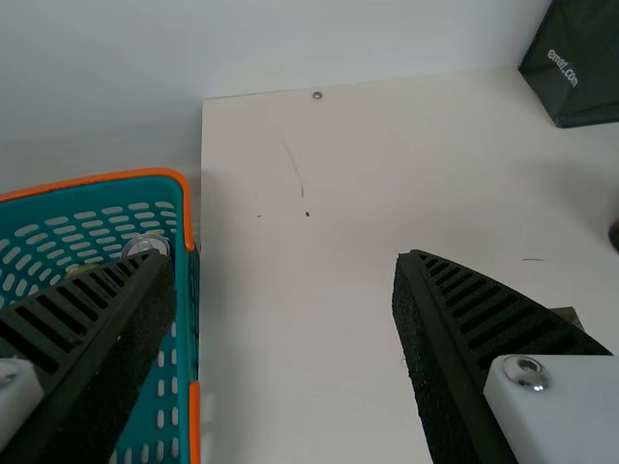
point (336,274) z distance from camera ... 41cm
point (255,330) vs point (296,85) farther ... Point (296,85)
point (545,188) camera depth ... 46cm
distance between point (336,274) and point (87,260) ... 36cm
further back: point (314,325) or point (87,260) ... Point (87,260)
